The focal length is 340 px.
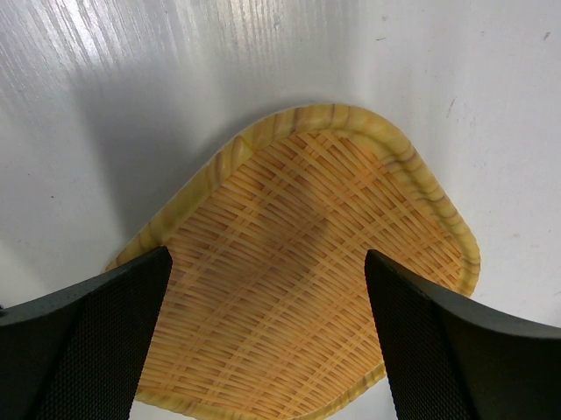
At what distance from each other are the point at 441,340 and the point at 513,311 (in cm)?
26.8

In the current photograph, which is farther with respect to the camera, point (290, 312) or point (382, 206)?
point (290, 312)

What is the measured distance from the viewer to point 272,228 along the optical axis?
0.559 feet

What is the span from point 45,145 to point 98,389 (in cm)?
9.7

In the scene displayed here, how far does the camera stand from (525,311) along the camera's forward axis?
29.2 centimetres

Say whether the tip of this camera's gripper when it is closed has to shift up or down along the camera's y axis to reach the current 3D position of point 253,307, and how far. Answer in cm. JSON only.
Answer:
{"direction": "down", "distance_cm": 3.6}

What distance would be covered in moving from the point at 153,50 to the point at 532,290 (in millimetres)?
321

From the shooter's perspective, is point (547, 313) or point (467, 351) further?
point (547, 313)

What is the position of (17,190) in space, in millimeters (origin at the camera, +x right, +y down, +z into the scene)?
(-109, -9, 142)

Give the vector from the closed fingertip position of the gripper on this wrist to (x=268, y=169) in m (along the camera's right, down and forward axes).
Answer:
(0.001, -0.036, 0.001)

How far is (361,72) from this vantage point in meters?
0.154

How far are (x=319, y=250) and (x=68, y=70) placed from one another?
0.138 meters

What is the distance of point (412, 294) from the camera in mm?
96

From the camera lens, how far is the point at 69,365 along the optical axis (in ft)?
0.264

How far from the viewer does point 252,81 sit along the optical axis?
5.67 inches

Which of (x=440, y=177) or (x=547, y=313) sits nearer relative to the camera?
(x=440, y=177)

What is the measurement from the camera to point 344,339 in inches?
8.95

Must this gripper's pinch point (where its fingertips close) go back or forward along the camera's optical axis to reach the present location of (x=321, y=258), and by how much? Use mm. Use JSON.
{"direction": "forward", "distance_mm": 40}

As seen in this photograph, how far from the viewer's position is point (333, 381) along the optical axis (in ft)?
0.800

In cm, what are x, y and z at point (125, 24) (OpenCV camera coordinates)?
(-5.6, -6.8, 12.3)

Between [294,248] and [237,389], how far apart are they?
0.111 metres

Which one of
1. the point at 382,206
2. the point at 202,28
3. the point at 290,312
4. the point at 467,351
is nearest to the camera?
the point at 467,351

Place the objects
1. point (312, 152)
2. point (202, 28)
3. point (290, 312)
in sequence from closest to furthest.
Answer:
point (202, 28) < point (312, 152) < point (290, 312)

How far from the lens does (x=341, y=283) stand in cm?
20.3

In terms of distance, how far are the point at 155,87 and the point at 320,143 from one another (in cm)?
7.1

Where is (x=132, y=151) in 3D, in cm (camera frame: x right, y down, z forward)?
(-6.2, -2.6, 14.6)

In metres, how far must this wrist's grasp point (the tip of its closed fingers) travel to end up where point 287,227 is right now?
0.027
